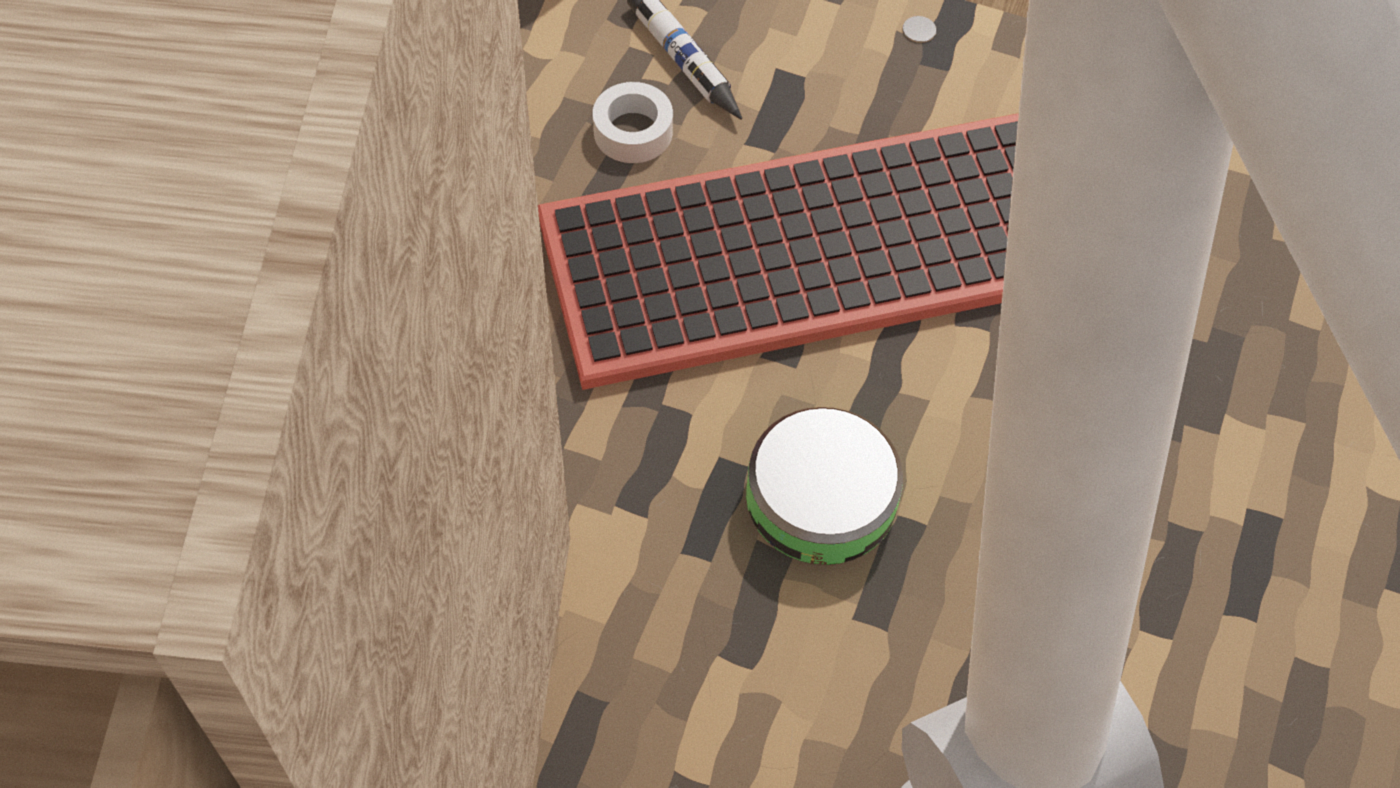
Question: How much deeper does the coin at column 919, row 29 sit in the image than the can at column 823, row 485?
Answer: 21.6 centimetres

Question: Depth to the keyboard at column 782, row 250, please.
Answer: 103.8 centimetres

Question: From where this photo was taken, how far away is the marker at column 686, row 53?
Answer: 111.6 centimetres

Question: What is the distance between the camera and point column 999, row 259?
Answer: 103.8 centimetres

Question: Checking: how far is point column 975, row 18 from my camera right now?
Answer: 116.0 centimetres

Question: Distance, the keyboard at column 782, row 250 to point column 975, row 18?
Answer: 24.8 centimetres

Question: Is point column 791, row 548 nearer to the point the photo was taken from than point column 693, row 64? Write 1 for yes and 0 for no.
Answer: 1

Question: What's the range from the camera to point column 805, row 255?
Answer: 103.6 centimetres

